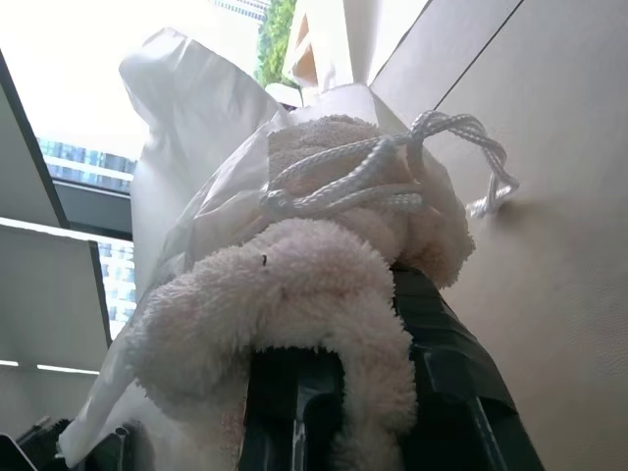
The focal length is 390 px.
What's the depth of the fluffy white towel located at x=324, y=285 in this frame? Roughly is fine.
0.06 m
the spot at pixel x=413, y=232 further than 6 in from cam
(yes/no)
no
